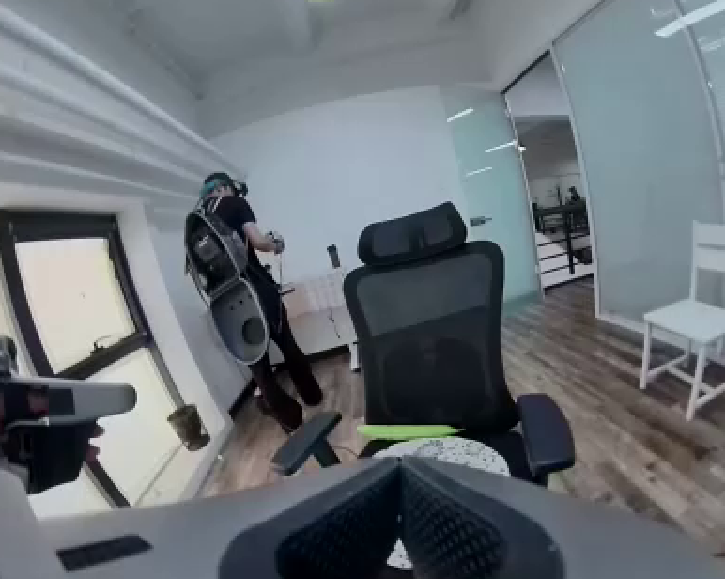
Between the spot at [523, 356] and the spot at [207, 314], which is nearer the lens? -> The spot at [523, 356]
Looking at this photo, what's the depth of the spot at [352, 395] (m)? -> 2.05 meters
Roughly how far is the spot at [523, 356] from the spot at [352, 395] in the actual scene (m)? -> 1.31 meters
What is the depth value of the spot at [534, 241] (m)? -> 2.73 meters
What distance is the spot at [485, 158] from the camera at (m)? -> 2.62 meters
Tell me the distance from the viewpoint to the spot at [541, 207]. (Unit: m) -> 2.80 meters
